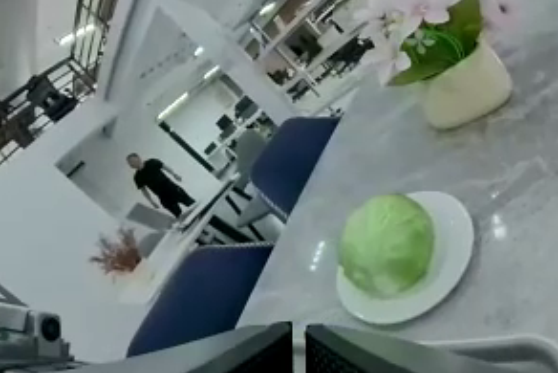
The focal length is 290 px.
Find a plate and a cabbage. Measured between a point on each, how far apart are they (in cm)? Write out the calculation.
Plate: pixel (451, 219), depth ≈ 26.2 cm
Cabbage: pixel (386, 232), depth ≈ 23.7 cm
Offset across the image ≈ 7.5 cm
Depth offset = 26.2 − 23.7 = 2.5 cm
Straight-line distance = √(offset across the image² + depth offset²) = √(7.5² + 2.5²) = 7.9 cm
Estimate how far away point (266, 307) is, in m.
0.39
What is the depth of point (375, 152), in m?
0.48
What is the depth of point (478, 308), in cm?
18.8
